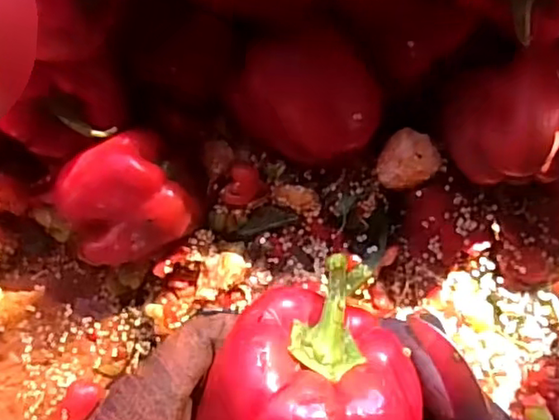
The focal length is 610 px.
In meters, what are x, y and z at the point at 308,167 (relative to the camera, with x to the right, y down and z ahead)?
(0.021, -0.031, 0.441)

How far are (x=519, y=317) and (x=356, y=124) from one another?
187 mm

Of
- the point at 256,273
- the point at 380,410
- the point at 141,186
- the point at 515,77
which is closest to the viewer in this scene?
the point at 380,410

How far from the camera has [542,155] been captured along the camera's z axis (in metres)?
0.375

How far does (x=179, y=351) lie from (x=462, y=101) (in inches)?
10.22

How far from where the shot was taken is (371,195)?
435 mm

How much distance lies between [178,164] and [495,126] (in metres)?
0.227

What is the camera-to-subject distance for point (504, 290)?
44.1 centimetres

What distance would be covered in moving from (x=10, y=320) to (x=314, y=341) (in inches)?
13.67

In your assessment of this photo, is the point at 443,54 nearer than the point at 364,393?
No

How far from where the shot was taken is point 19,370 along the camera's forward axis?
49.9 centimetres

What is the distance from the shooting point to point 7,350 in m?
0.503

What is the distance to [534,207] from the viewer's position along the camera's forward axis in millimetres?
436

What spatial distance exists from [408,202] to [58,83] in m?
0.254

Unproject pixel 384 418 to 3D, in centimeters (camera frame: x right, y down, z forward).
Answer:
(3.9, 7.8, 22.9)

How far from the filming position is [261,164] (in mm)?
451

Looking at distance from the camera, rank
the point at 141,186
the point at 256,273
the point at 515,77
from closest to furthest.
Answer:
the point at 515,77
the point at 141,186
the point at 256,273

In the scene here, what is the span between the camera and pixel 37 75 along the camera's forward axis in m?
0.401

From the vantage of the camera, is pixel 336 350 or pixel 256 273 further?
pixel 256 273

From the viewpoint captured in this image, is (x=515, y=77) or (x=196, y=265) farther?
(x=196, y=265)

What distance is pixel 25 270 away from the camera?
0.504 meters

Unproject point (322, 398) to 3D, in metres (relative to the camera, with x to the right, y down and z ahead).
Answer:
(0.016, 0.069, 0.225)

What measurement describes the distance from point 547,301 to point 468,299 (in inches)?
2.25
